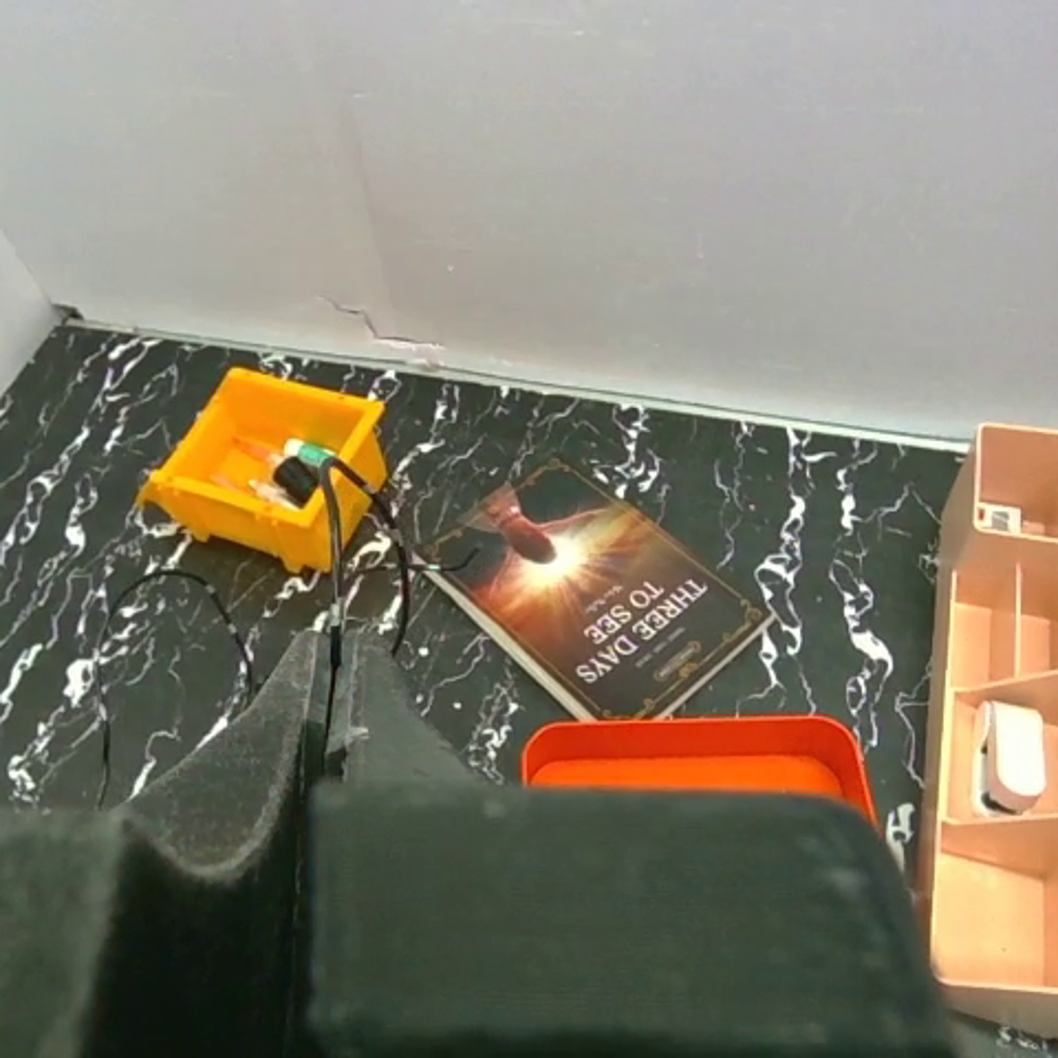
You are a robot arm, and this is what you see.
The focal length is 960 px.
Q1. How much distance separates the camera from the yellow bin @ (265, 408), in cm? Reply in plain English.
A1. Measured from the camera, the yellow bin @ (265, 408) is 77.5 cm away.

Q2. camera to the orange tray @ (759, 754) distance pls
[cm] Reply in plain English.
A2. Relative to the camera, the orange tray @ (759, 754) sits at a depth of 57.3 cm.

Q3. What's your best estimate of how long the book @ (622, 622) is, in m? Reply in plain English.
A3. From one end to the other, the book @ (622, 622) is roughly 0.209 m.

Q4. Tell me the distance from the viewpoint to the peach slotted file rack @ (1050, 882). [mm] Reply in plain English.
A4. Along the camera's viewing axis, the peach slotted file rack @ (1050, 882) is 499 mm out.

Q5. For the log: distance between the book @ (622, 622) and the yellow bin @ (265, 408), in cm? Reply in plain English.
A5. The distance from the book @ (622, 622) to the yellow bin @ (265, 408) is 33.1 cm.

